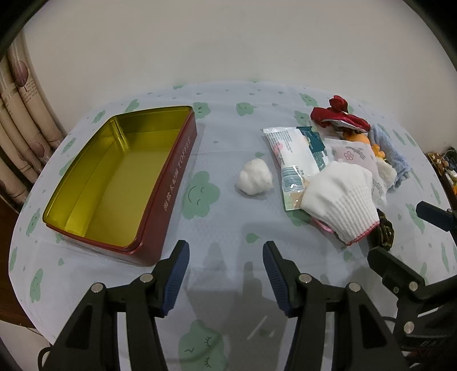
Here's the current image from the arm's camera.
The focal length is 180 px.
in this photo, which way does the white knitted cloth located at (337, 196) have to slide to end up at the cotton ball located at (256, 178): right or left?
left

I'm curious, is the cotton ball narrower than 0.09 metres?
Yes

